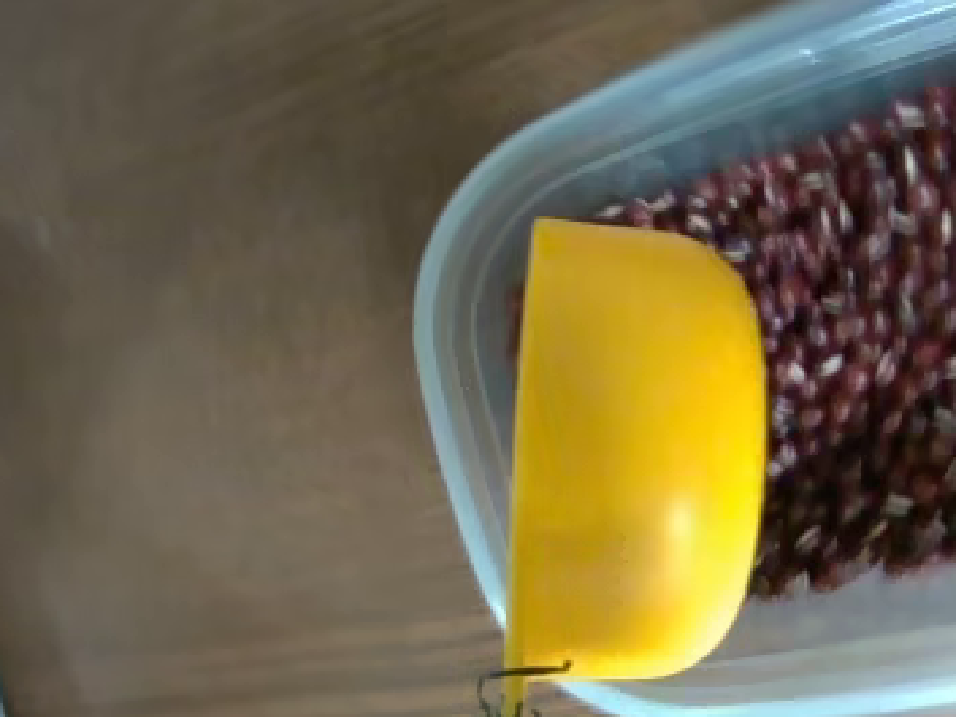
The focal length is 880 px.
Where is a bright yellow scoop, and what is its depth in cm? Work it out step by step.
Location: (645, 388)
Edges: (628, 677), (650, 231)
Size in pixels = √((650 - 628)² + (677 - 231)²) = 447 px
True size ≈ 6.4 cm
Distance = focal length × true size / size in pixels = 880 × 6.4 / 447 = 12.6 cm
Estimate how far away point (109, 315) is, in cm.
26.7
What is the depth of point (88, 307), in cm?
26.8
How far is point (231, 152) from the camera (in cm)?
25.1
